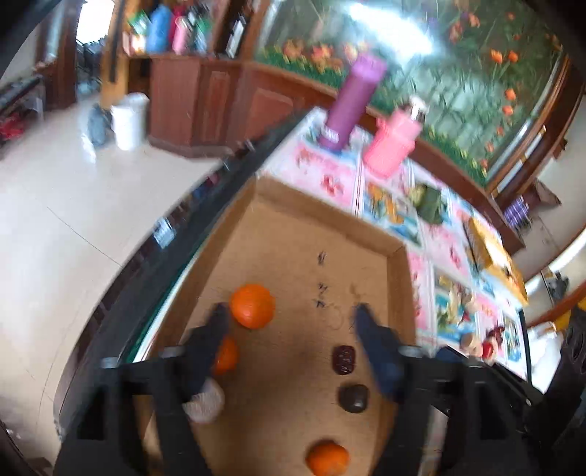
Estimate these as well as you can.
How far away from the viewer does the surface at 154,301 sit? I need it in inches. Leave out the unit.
6.4
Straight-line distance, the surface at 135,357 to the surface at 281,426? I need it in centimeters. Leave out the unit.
12.7
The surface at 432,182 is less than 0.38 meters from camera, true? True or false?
False
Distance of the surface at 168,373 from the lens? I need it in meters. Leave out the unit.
0.062
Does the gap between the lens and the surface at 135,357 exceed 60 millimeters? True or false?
True
